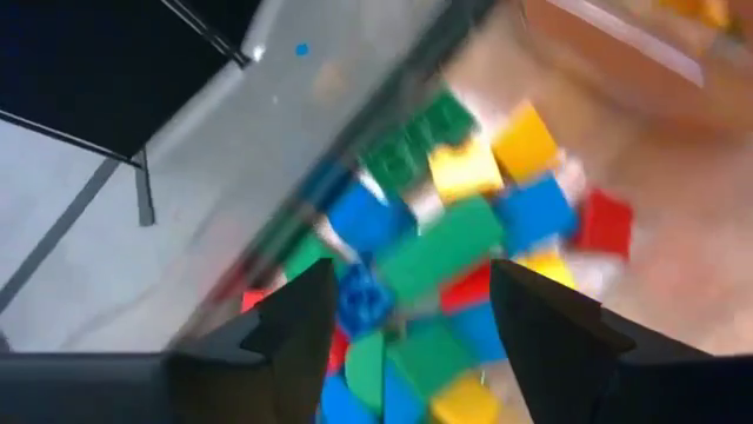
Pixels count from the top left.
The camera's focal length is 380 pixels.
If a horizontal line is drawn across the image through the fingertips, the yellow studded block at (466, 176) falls above it.
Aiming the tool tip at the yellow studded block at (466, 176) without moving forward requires 33 mm right and 9 mm up.
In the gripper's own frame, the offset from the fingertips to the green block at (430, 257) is 14 mm right, 26 mm down and 69 mm forward.
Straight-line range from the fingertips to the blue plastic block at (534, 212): 100 mm.
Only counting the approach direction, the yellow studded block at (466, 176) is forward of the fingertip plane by 88 mm.
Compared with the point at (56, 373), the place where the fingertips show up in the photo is higher.
